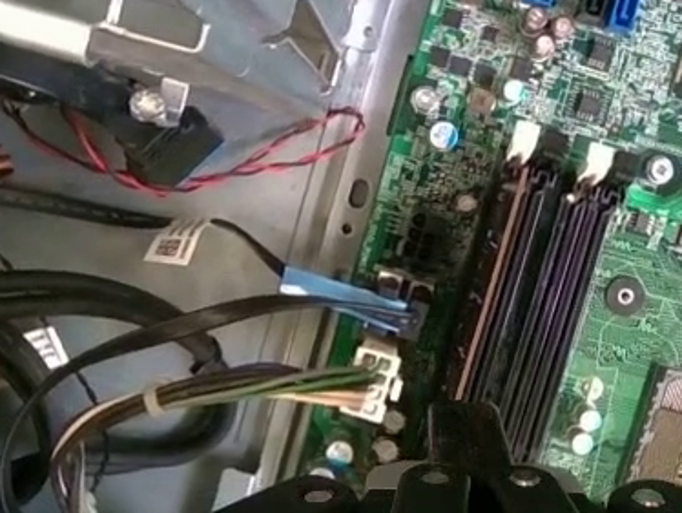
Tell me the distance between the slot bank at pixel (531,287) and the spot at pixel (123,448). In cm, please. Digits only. 13.7
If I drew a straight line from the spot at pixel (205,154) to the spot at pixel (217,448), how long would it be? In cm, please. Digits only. 9.9
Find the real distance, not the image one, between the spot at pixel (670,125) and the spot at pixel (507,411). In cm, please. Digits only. 9.8
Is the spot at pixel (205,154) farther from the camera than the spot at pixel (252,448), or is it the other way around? spot at pixel (252,448)
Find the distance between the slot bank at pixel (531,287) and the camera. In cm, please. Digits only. 20.8
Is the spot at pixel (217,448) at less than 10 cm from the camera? no
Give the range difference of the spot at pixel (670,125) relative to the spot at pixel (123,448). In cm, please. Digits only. -3.5
